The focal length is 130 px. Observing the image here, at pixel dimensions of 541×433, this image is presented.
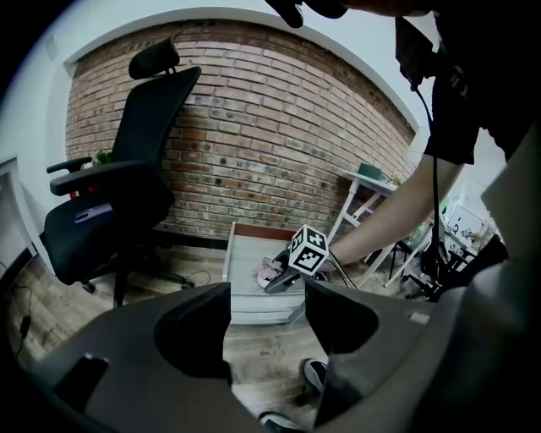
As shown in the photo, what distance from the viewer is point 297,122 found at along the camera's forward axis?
0.61m

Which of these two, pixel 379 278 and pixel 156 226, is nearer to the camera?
pixel 156 226

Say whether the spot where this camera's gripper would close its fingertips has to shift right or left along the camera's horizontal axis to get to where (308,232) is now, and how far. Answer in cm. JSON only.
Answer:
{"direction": "right", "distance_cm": 7.7}

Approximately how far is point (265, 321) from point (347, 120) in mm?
1235

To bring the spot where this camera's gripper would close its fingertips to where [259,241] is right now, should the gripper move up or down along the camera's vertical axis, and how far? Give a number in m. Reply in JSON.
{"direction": "down", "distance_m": 0.053}

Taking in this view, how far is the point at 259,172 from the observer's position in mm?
719

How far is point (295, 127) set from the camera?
62.5cm

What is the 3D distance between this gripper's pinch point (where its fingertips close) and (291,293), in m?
0.33

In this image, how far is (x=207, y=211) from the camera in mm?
772

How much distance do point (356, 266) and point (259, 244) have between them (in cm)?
117.3

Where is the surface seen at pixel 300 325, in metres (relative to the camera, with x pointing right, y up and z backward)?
(0.167, -0.582, -0.568)

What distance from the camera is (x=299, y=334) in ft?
1.71

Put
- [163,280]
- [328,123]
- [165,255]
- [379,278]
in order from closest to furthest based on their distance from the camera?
[163,280] < [328,123] < [165,255] < [379,278]

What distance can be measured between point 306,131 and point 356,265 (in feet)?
4.33

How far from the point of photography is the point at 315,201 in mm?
884

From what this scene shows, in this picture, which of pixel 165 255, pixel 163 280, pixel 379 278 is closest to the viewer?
pixel 163 280

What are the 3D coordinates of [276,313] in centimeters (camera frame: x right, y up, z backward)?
(3.0, -40.8, -47.6)

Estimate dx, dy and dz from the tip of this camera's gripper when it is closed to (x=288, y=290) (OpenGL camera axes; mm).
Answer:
(54, -184, -276)

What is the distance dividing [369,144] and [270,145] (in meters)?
0.76

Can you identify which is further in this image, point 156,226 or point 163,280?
point 156,226

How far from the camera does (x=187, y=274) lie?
66.6cm

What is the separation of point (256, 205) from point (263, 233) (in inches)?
10.96

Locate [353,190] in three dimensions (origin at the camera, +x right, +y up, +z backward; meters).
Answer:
(0.510, 0.166, -0.690)

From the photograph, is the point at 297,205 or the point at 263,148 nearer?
the point at 263,148

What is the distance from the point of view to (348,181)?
0.85m

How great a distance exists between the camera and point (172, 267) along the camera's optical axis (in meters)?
0.67

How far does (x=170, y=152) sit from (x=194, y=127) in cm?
19.6
